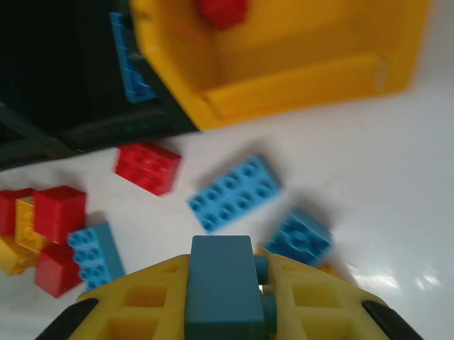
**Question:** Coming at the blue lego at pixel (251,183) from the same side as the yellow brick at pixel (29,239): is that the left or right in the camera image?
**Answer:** left

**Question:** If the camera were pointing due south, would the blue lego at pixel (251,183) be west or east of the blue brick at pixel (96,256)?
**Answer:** west

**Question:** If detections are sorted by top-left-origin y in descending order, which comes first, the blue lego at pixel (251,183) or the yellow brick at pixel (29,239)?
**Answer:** the yellow brick

